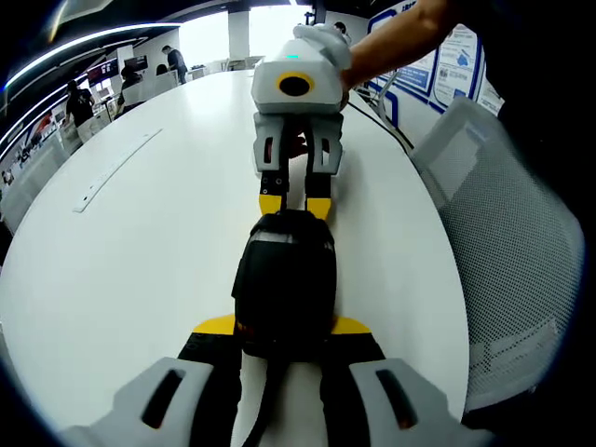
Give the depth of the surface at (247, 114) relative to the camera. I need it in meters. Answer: 0.415 m
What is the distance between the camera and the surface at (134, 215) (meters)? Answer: 0.195 m
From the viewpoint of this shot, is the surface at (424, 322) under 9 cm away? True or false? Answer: false
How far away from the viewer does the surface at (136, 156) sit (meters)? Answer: 0.294 m
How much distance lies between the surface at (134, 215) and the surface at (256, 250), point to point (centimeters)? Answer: 22.4 cm
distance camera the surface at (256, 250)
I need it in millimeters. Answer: 79 mm
